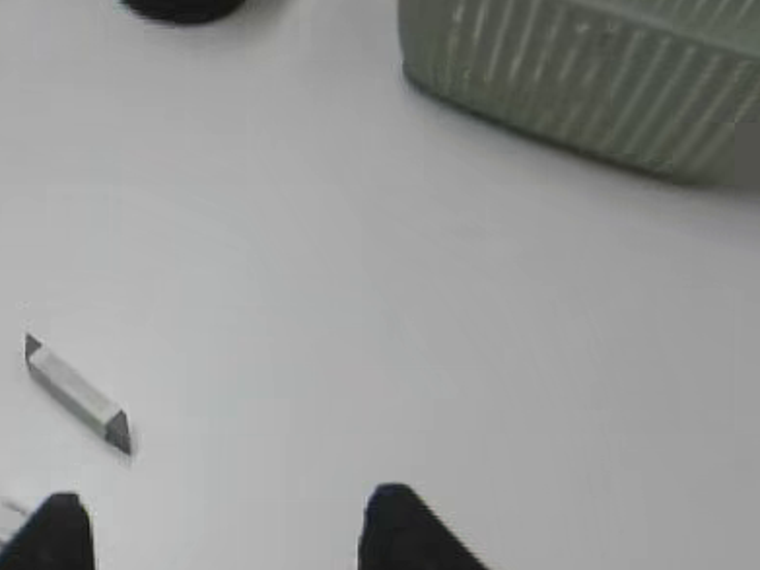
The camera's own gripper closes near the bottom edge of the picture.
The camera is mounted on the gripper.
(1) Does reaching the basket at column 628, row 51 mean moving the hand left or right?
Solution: right
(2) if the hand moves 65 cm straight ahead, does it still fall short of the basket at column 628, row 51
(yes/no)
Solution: no
